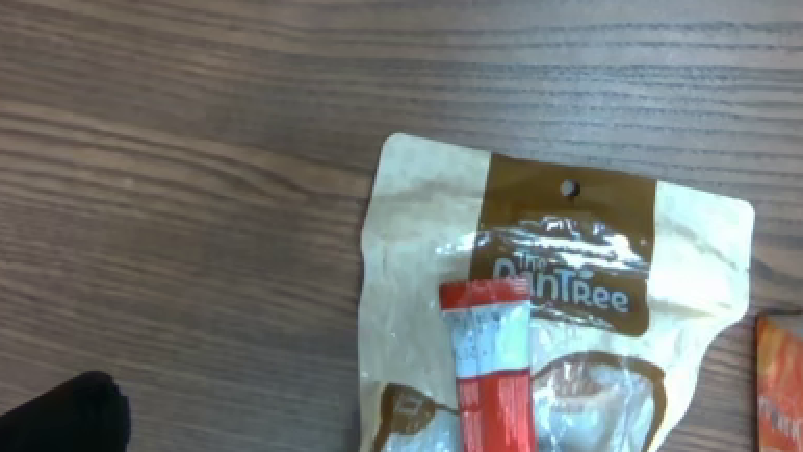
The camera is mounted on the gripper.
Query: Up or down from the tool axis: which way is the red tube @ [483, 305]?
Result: down
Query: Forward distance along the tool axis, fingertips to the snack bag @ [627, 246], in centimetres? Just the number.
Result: 15.5
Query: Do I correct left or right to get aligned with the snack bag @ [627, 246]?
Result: right
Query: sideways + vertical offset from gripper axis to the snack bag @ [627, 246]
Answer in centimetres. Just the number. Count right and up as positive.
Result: [6.0, -7.0]
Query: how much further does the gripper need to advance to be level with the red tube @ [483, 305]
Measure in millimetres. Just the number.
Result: 131
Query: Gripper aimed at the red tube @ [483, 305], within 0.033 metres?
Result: Nope
